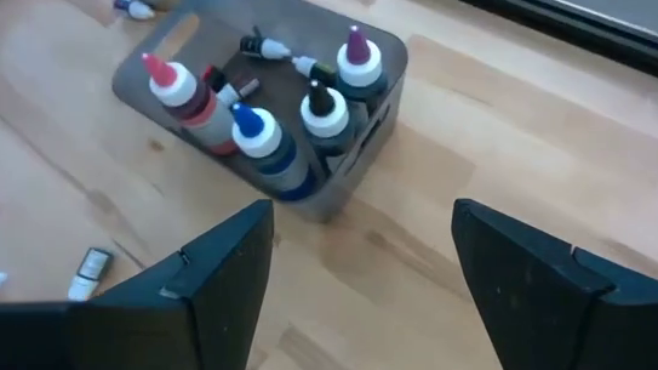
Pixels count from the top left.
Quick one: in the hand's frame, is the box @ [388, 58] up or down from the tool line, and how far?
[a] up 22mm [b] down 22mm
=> [a] up 22mm
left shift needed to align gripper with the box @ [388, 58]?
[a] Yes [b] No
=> [b] No
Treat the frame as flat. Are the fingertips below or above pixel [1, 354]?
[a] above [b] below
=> [a] above
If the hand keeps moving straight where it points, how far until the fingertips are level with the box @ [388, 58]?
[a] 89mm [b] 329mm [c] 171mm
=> [c] 171mm
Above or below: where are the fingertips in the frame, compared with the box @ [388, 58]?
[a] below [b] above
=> [a] below
